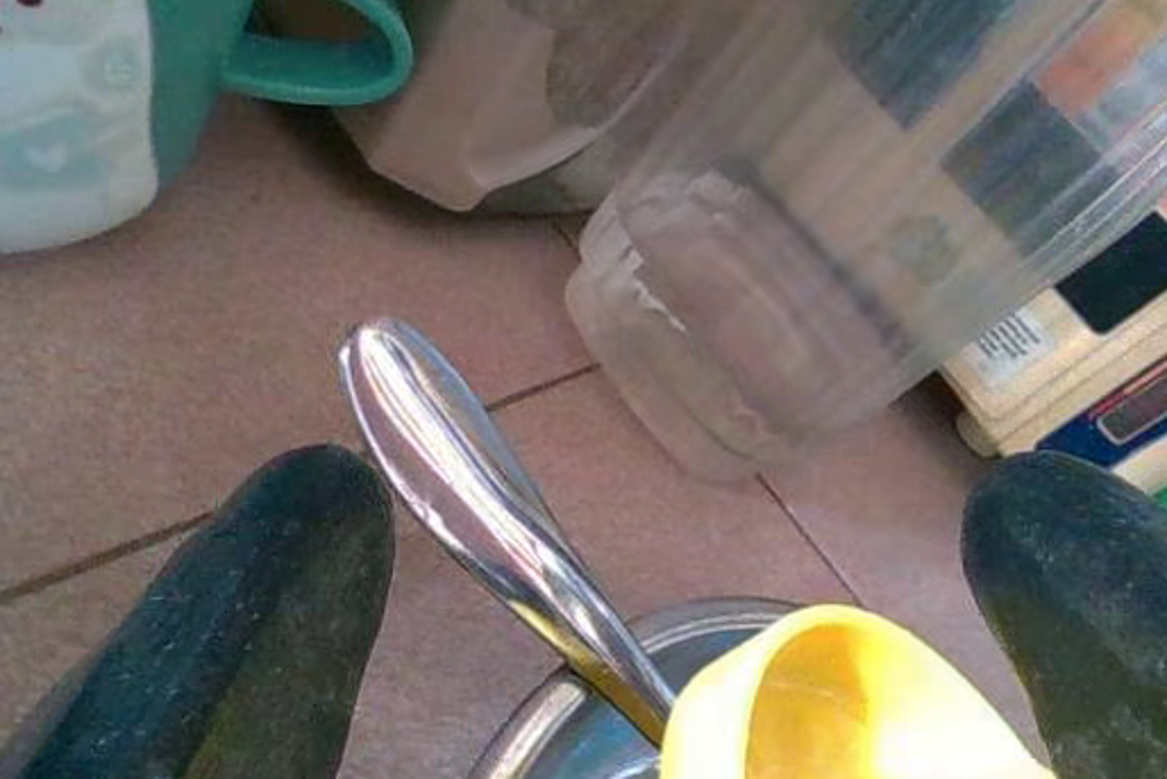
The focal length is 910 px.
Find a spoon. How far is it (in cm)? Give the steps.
Position in the image: (493, 525)
Opposite edges: (461, 566), (545, 509)
Size in the image = sqrt((545 - 461)**2 + (566 - 509)**2) = 102 px
Actual size ~ 1.4 cm
Distance from the camera = focal length * actual size / size in the image = 910 * 1.4 / 102 = 12.5 cm
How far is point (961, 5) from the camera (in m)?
0.16
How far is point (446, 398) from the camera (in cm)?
12.0
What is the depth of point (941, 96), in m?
0.17
